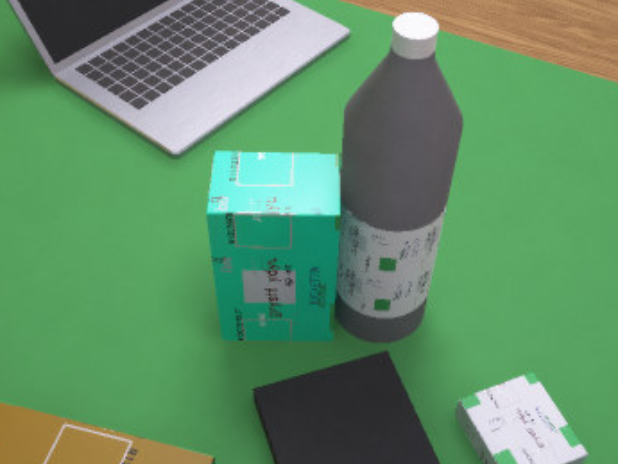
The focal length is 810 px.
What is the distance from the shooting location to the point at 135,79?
966mm

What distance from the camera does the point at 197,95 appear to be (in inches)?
37.41

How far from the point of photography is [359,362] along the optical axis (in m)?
0.700

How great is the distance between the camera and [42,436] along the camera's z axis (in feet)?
2.158

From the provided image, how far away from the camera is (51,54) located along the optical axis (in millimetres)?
967

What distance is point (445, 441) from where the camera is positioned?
2.214 feet

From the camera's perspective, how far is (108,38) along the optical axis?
1.013 metres

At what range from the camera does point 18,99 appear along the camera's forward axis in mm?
959

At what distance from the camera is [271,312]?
2.317 feet
